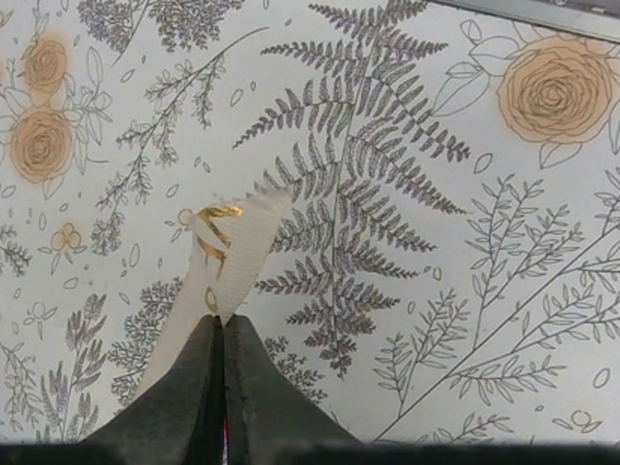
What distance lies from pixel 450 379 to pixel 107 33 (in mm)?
224

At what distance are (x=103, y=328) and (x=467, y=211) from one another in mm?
174

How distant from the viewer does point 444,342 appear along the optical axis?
0.858 feet

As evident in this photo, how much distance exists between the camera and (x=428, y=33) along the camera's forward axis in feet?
0.888

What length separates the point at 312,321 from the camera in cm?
27.6

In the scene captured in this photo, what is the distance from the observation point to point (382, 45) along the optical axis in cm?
27.5

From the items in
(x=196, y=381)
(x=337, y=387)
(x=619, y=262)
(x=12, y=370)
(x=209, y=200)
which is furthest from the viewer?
(x=12, y=370)

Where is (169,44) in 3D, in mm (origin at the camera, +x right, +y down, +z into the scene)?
(-67, -88, 302)

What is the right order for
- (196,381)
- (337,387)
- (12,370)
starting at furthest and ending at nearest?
(12,370) > (337,387) > (196,381)

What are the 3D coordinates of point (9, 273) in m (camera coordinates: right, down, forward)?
(-0.156, 0.021, 0.320)

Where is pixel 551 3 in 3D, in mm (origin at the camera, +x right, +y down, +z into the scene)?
(101, -97, 294)

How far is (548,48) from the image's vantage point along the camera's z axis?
25.9 centimetres

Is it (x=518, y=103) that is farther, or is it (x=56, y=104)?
(x=56, y=104)

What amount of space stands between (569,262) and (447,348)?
55 millimetres

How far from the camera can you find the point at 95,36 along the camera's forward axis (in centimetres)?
31.4

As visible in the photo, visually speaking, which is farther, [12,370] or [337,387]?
[12,370]

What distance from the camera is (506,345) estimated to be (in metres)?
0.256

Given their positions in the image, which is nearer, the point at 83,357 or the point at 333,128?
the point at 333,128

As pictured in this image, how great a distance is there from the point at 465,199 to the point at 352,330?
0.069 m

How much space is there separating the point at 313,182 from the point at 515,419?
12.1 centimetres

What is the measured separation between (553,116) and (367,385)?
0.412 feet

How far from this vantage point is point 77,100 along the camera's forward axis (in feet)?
1.033

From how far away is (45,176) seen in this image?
0.317 metres
